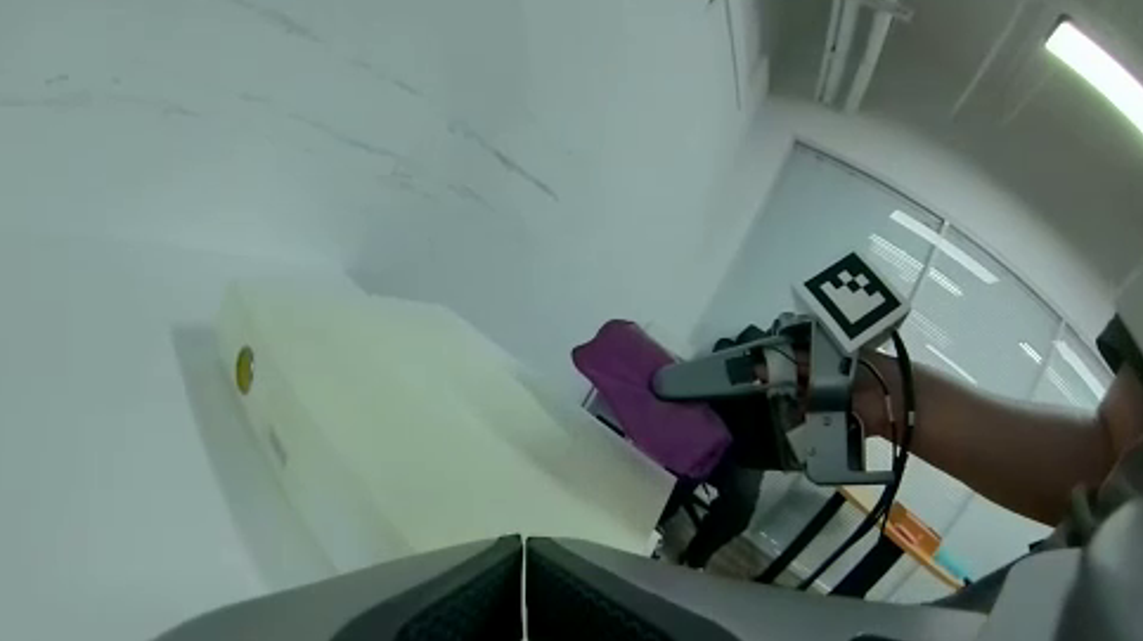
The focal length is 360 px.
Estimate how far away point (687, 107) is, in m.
1.193
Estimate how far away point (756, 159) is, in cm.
206.4
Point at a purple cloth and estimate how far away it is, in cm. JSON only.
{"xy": [682, 436], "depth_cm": 25.4}
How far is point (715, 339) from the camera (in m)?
2.360
